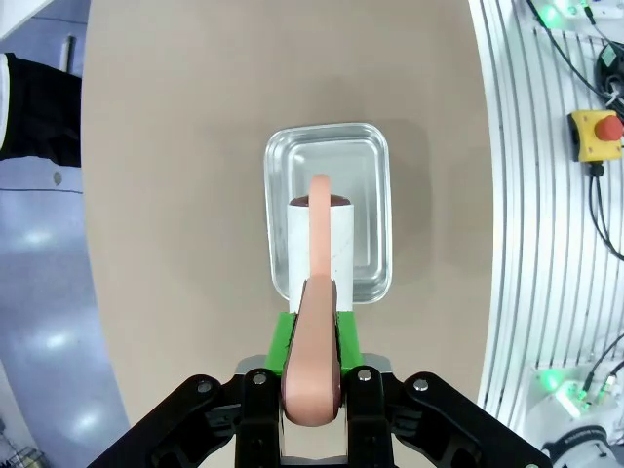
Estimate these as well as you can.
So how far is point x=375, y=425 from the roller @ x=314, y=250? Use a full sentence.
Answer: distance from point x=375, y=425 to the roller @ x=314, y=250 is roughly 10.4 cm
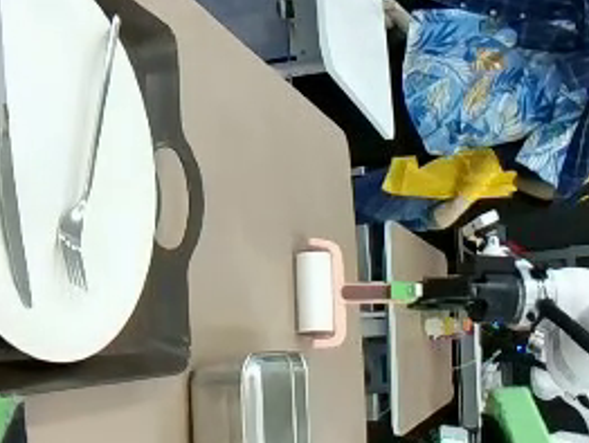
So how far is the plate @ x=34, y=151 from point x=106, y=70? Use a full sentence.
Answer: distance from the plate @ x=34, y=151 to point x=106, y=70 is roughly 10.2 cm
